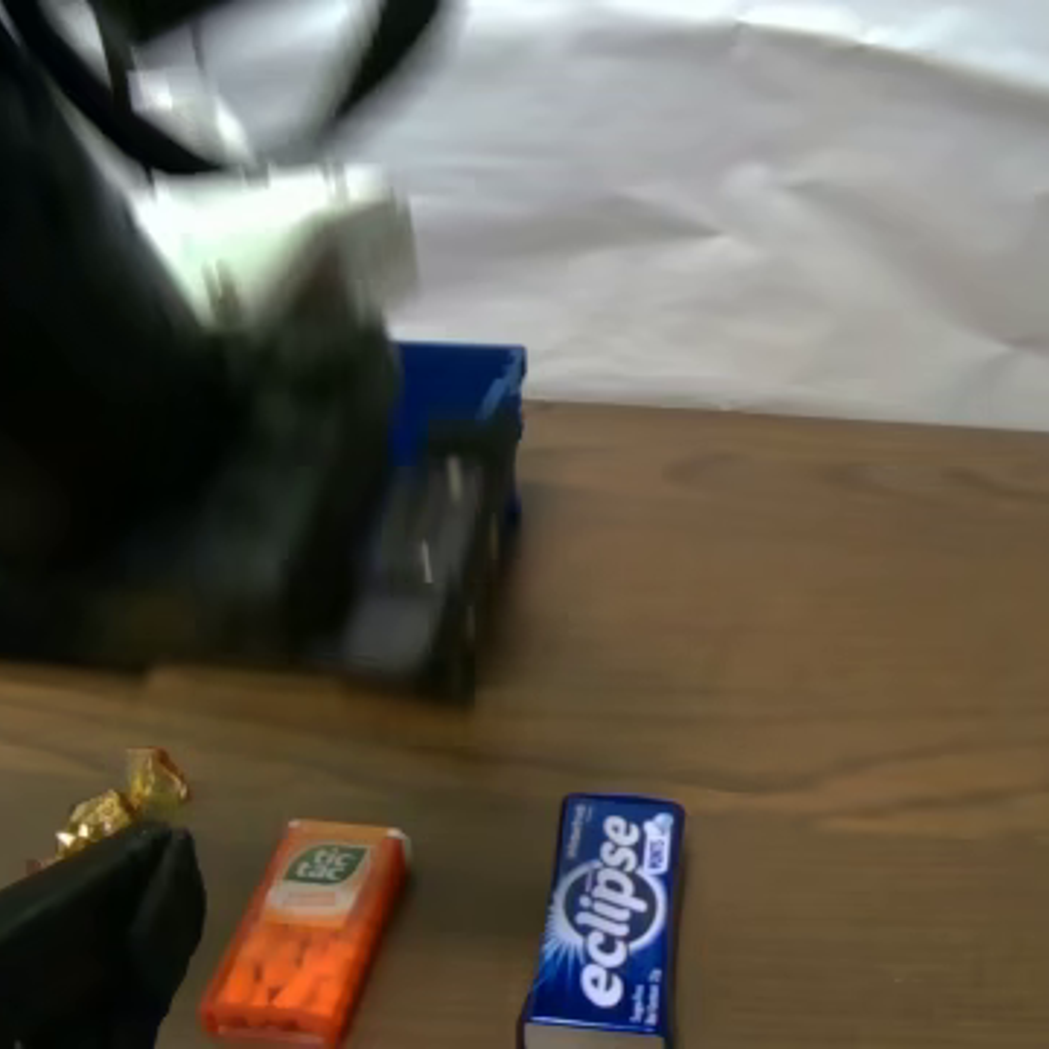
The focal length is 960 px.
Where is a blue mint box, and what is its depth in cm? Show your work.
Pixel: (598, 1003)
Edges: (550, 920), (678, 928)
Apparent size = √((678 - 550)² + (928 - 920)²) = 128 px
Actual size ≈ 3.5 cm
Distance = focal length · actual size / apparent size = 960 · 3.5 / 128 = 26.2 cm
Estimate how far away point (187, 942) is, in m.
0.095
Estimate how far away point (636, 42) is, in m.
0.503
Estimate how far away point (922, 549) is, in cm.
48.6
